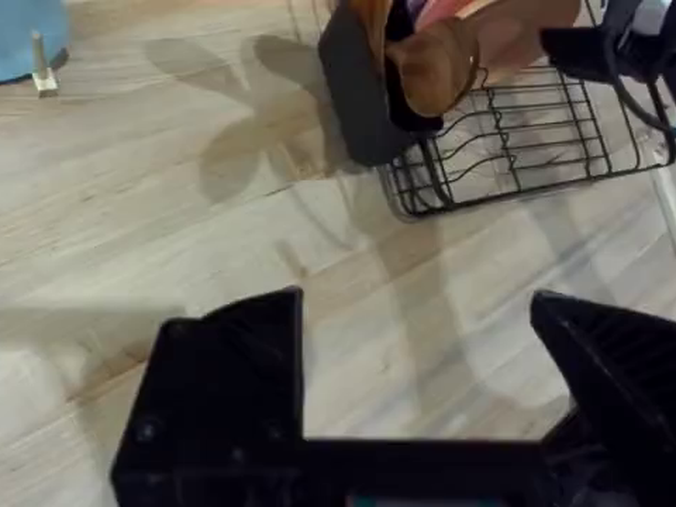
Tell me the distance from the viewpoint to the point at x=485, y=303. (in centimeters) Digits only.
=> 61.0
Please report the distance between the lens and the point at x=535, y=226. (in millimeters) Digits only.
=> 674
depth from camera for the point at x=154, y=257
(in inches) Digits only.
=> 17.5
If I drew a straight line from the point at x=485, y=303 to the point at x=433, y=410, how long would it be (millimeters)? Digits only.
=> 143
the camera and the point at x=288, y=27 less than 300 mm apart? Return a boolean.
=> false
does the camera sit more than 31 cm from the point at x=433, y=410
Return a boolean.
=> true
